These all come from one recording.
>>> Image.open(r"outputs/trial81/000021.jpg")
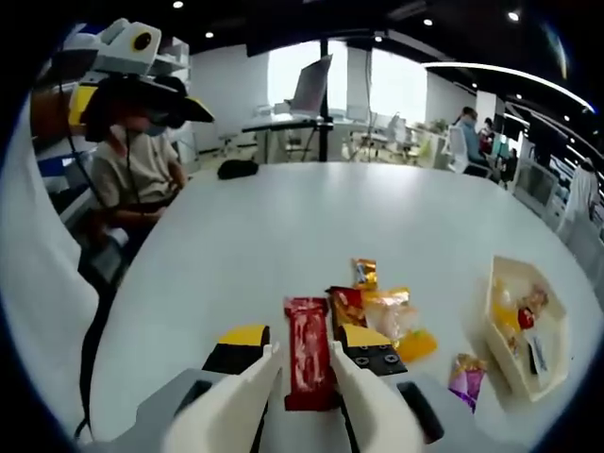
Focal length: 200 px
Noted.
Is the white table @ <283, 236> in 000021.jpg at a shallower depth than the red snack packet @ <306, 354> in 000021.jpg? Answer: nope
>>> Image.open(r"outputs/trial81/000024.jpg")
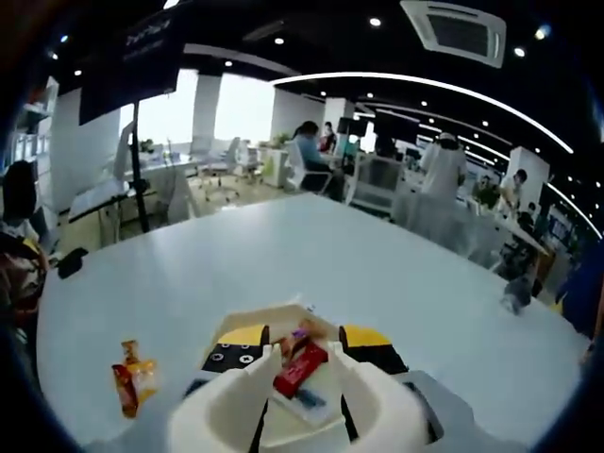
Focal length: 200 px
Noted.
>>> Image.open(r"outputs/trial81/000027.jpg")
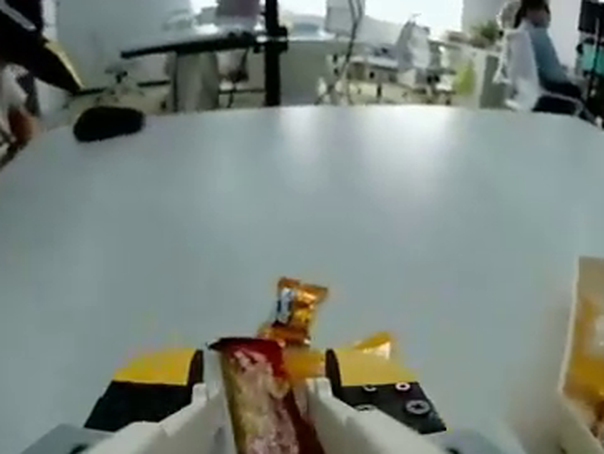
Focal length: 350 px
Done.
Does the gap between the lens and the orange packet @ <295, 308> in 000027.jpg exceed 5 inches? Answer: yep
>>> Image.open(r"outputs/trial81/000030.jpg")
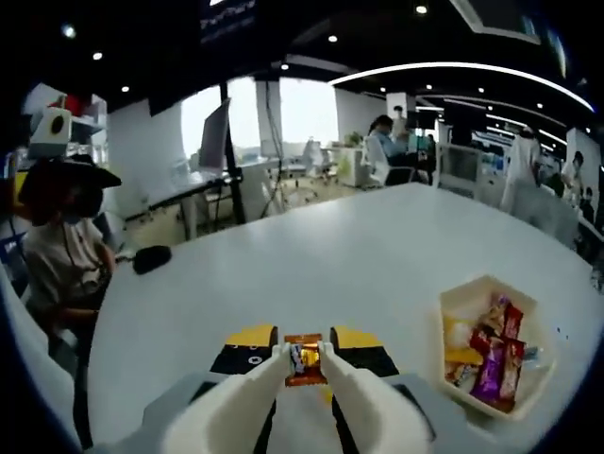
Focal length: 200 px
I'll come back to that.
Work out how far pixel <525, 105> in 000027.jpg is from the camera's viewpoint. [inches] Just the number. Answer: 68.6
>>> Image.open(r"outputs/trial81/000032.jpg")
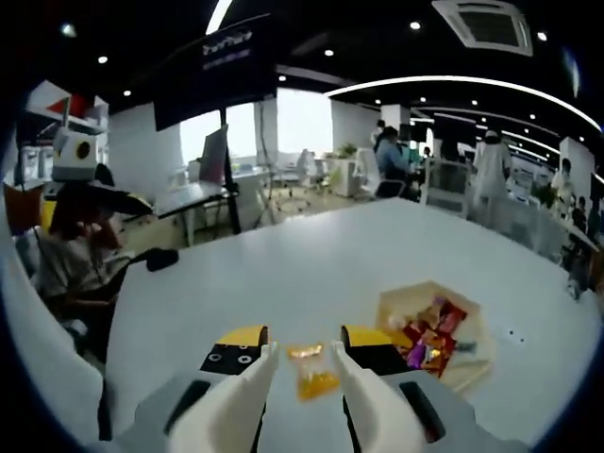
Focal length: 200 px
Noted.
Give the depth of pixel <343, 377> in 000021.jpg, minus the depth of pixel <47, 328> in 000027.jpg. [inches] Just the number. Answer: -3.2
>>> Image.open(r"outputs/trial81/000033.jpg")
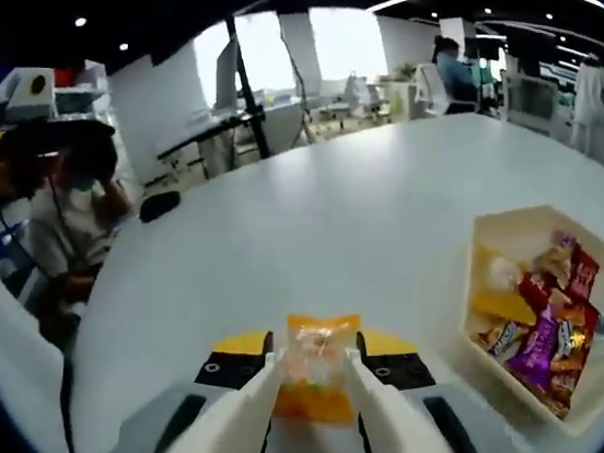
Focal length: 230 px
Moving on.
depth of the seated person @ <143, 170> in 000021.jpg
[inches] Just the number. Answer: 23.9
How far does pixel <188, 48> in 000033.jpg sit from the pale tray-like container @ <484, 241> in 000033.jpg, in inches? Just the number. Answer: 184.0
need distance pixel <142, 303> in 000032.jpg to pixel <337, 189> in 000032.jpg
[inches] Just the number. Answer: 157.0
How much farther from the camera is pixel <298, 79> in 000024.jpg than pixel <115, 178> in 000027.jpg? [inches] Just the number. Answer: 135.2
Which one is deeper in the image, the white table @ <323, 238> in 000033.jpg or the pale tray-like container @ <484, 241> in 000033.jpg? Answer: white table
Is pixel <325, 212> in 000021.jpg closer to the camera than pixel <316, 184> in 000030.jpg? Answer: yep
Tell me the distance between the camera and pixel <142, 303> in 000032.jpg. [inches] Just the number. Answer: 11.3
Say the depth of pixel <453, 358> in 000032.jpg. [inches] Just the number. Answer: 6.8
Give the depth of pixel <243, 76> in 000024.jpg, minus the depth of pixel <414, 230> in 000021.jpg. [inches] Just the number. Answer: 136.2
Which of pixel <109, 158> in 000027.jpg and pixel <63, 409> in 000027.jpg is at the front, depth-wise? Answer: pixel <63, 409> in 000027.jpg
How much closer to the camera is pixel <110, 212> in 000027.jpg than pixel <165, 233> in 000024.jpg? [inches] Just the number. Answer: 9.1
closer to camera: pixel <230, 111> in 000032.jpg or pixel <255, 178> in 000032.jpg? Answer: pixel <255, 178> in 000032.jpg
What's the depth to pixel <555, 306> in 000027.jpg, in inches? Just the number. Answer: 7.3
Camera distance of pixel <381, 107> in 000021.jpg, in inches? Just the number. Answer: 151.2
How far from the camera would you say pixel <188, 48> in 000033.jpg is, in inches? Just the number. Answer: 111.3
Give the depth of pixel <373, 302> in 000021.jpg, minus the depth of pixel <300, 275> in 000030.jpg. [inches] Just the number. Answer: -5.6
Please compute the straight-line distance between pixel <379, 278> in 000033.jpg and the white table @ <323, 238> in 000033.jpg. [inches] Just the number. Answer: 3.0
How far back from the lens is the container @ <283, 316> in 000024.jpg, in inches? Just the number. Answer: 11.4
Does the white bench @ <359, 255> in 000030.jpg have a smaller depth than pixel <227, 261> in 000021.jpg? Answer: nope
